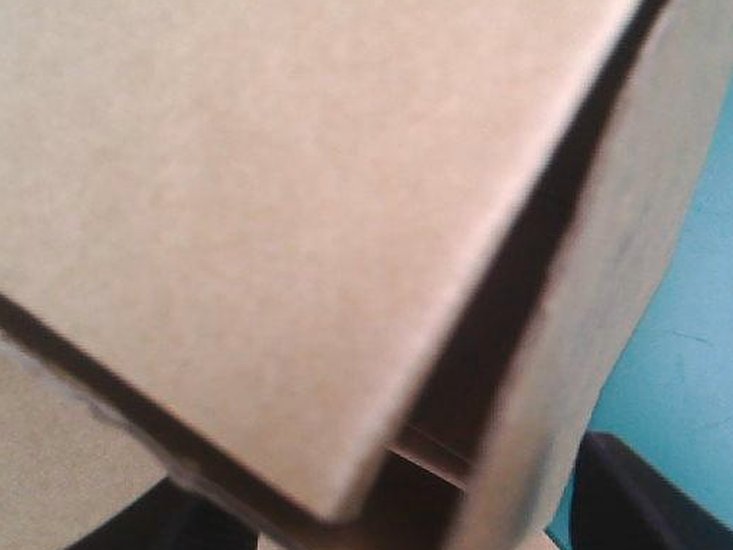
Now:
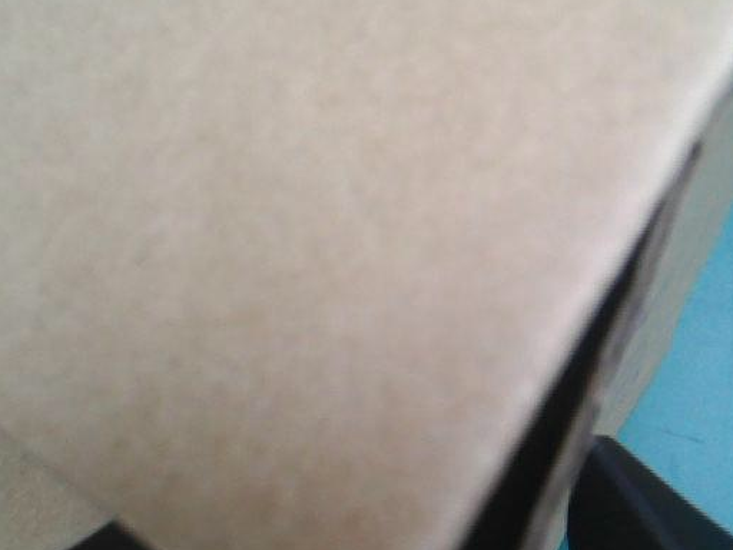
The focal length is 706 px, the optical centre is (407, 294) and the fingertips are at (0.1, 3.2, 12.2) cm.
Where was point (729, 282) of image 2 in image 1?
out of view
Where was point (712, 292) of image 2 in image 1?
[717, 201]
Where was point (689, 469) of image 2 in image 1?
[696, 367]
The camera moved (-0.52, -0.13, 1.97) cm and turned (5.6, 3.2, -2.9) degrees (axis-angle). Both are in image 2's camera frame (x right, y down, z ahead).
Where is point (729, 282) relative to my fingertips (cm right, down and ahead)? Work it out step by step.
Same point in image 1: out of view, so can't triangulate
Estimated depth: about 22.8 cm
Right of the camera = (x - centre x) * depth / focal length = (729 - 407) * 22.8 / 706 = 10.4 cm
Down from the camera = (y - centre y) * depth / focal length = (282 - 294) * 22.8 / 706 = -0.4 cm
Offset = (right, down, depth) - fingertips = (10.4, -0.4, 22.8) - (0.1, 3.2, 12.2) = (10.3, -3.6, 10.6) cm
Between the fingers? no
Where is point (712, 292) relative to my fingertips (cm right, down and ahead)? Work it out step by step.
Same point in image 1: (717, 201)
Lens distortion: small
With the camera's turn undone = (717, 201) rotated by (-5.6, -3.2, 2.9) degrees = (672, 286)
Shift in x = 672 - 712 = -40 px
Pixels from centre = 672 - 407 = 265 px
Depth = (focal length * move right - pixels from centre * move ahead) / shift = (706 * (-0.52) - 265 * 1.97) / (-40) = (-367.12 - 522.05) / (-40) = -889.17 / (-40) = 22.2 cm
Right of the camera = (x - centre x) * depth / focal length = (712 - 407) * 22.2 / 706 = 9.6 cm
Down from the camera = (y - centre y) * depth / focal length = (292 - 294) * 22.2 / 706 = -0.1 cm
Offset = (right, down, depth) - fingertips = (9.6, -0.1, 22.2) - (0.1, 3.2, 12.2) = (9.5, -3.3, 10.0) cm
Between the fingers? no
